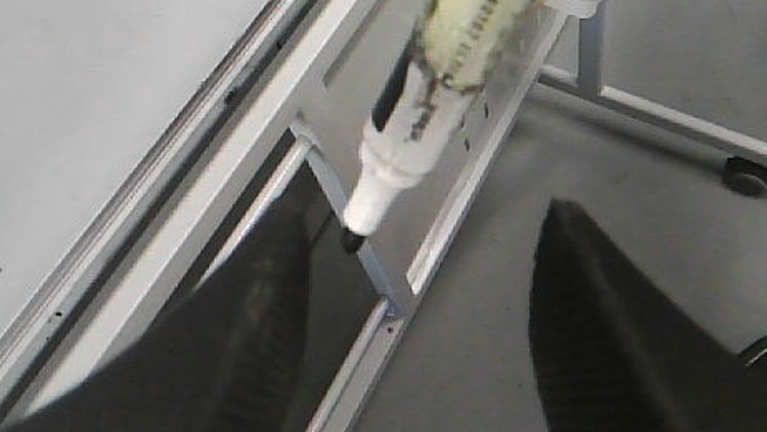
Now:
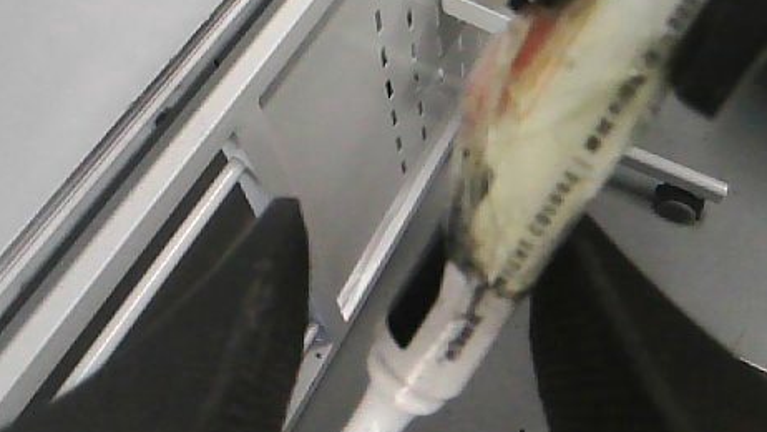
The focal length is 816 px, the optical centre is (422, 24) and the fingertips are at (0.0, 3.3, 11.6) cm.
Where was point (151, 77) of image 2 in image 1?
[219, 58]
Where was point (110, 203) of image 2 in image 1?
[186, 180]
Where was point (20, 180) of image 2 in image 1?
[101, 158]
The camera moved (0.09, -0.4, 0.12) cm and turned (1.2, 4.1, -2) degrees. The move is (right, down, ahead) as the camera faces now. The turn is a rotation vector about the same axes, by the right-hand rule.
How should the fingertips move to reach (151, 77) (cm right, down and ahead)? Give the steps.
Same point in image 1: (219, 58)
Lens distortion: small
Corrected for the turn = (219, 58) rotated by (-1.2, -4.1, 2) degrees = (154, 68)
Shift in y = 68 - 77 = -9 px, too small to triangulate
Depth by eye ≈ 34.3 cm
Right of the camera = (x - centre x) * depth / focal length = (151 - 422) * 34.3 / 816 = -11.4 cm
Down from the camera = (y - centre y) * depth / focal length = (77 - 24) * 34.3 / 816 = 2.2 cm
From the fingertips = (right, down, depth) - fingertips = (-11.4, 2.2, 34.3) - (0.0, 3.3, 11.6) = (-11.4, -1.1, 22.7) cm
Between the fingers? no
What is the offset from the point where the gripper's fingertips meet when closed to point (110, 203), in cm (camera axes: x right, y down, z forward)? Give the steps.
Same point in image 1: (186, 180)
Lens distortion: small, but the shift is too small to rely on once the turn is undone
Depth by eye ≈ 34.5 cm
Right of the camera = (x - centre x) * depth / focal length = (110 - 422) * 34.5 / 816 = -13.2 cm
Down from the camera = (y - centre y) * depth / focal length = (203 - 24) * 34.5 / 816 = 7.6 cm
From the fingertips = (right, down, depth) - fingertips = (-13.2, 7.6, 34.5) - (0.0, 3.3, 11.6) = (-13.2, 4.3, 22.9) cm
Between the fingers? no
